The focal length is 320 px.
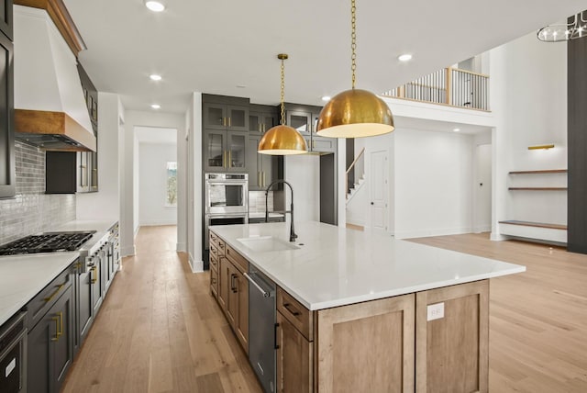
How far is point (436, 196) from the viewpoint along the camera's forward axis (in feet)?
28.0

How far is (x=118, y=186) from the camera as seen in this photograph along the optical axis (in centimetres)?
518

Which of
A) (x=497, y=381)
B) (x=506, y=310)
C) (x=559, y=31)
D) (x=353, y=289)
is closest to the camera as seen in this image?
(x=353, y=289)

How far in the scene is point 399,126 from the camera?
782 cm

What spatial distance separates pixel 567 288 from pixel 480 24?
345cm

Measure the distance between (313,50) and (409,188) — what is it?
558cm

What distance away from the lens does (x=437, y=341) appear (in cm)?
165

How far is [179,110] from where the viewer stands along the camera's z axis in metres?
6.24

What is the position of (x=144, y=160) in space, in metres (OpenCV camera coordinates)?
(-5.09, -1.24, 11.02)

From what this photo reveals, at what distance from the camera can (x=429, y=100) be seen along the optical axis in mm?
7340

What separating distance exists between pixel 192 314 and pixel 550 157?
8313 millimetres

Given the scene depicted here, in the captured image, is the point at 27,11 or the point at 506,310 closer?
the point at 27,11

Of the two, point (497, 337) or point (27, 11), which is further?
point (497, 337)

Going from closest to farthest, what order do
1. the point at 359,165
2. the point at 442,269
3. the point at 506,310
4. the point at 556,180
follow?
the point at 442,269, the point at 506,310, the point at 556,180, the point at 359,165

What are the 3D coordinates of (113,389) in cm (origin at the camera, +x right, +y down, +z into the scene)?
(-118, 127, 212)

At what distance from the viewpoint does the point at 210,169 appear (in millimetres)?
5164

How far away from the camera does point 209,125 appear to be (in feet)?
16.9

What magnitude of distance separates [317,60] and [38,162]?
317 cm

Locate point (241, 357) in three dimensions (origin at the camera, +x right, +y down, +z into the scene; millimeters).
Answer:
(-400, 1242, 2490)

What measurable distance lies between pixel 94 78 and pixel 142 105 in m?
1.46

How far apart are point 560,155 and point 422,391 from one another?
26.2 ft

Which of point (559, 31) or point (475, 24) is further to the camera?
point (559, 31)

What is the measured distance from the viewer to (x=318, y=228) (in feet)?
11.8
